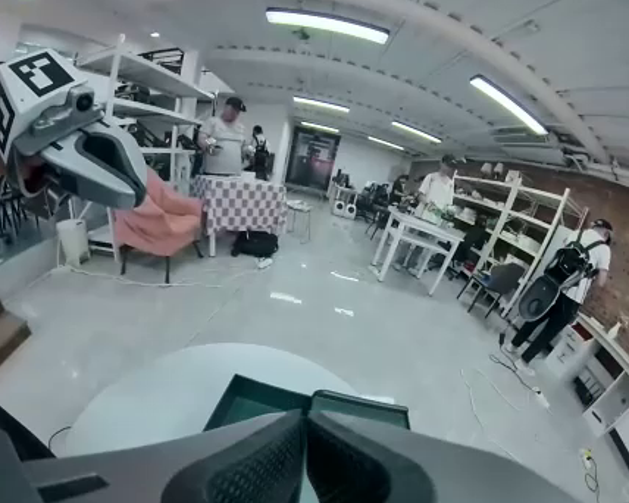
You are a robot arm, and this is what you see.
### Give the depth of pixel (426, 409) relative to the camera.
about 1075 millimetres

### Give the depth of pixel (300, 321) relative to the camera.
about 1656 millimetres

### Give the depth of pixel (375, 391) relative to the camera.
about 1153 millimetres

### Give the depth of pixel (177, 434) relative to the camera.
about 212 millimetres

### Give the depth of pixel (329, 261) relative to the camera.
about 2995 millimetres

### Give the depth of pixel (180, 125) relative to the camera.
about 3307 millimetres

